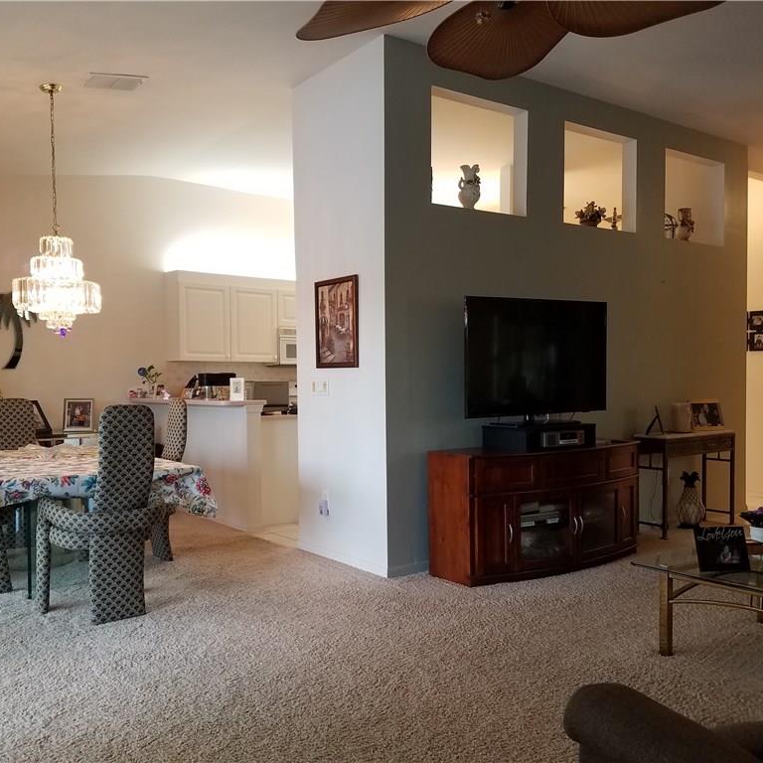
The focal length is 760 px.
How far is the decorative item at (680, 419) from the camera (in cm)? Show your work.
Edges: (681, 401), (681, 433)
True span ≈ 25.5 cm
Span in the image = 433 - 401 = 32 px
Depth = focal length × true span / span in the image = 760 × 25.5 / 32 = 605.6 cm
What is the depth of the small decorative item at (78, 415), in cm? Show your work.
Edges: (78, 398), (78, 432)
True span ≈ 31.7 cm
Span in the image = 432 - 398 = 34 px
Depth = focal length × true span / span in the image = 760 × 31.7 / 34 = 708.6 cm
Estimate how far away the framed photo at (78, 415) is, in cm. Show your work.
Edges: (78, 398), (78, 432)
True span ≈ 31.7 cm
Span in the image = 432 - 398 = 34 px
Depth = focal length × true span / span in the image = 760 × 31.7 / 34 = 708.6 cm
